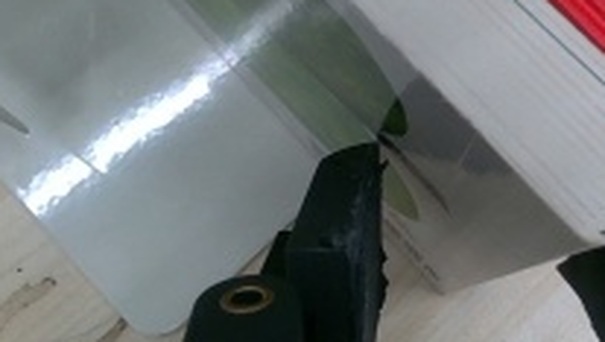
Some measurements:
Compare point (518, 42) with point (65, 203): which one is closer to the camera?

point (518, 42)

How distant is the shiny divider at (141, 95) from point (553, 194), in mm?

about 159 millimeters

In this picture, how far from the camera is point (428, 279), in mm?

about 183 millimeters

